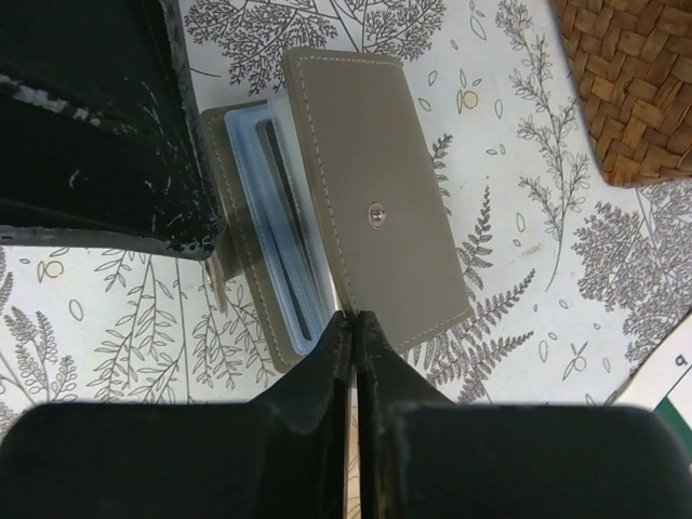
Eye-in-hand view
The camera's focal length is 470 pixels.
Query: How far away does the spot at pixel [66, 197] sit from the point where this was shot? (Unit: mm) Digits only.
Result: 85
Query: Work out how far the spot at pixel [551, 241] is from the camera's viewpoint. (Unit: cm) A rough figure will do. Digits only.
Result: 21
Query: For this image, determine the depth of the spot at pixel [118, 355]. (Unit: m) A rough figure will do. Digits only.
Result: 0.17
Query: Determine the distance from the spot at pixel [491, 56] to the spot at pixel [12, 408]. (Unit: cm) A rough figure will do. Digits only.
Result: 24
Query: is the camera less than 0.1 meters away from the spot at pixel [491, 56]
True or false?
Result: false
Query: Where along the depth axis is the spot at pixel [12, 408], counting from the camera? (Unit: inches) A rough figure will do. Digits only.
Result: 7
